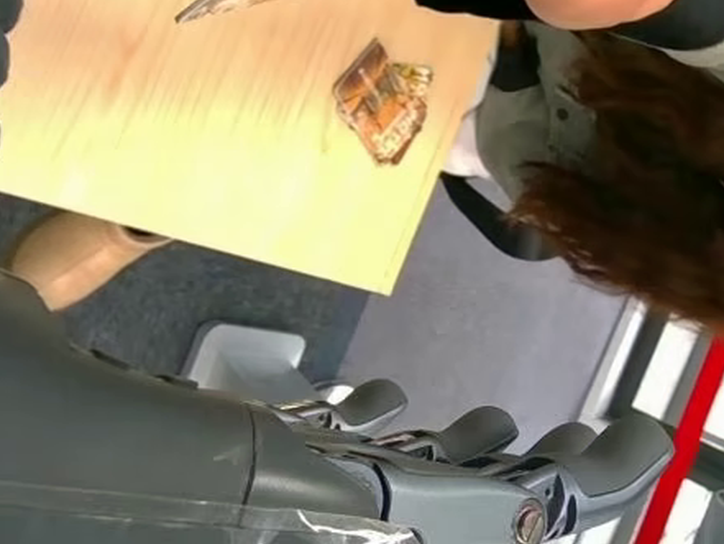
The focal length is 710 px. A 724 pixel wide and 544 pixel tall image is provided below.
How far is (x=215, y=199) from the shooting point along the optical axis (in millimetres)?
461

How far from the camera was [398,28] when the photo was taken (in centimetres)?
52.1

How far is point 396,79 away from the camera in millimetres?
537

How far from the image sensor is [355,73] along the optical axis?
0.505 metres

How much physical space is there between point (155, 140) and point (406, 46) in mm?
209

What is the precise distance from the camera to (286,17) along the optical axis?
0.453m

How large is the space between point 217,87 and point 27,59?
0.345 feet

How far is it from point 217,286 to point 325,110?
0.851 m

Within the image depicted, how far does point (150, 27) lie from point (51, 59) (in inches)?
2.15

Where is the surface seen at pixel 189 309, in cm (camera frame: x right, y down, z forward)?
(-29.1, 6.5, 129.0)

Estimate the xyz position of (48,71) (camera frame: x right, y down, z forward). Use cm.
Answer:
(-15.0, -9.8, 36.9)

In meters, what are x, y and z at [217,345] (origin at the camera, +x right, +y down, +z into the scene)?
(-0.252, 0.133, 1.334)

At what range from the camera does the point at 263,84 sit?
0.459 meters

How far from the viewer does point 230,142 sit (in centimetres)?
45.4

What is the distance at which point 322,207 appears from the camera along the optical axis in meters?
0.526

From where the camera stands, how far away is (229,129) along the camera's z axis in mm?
452
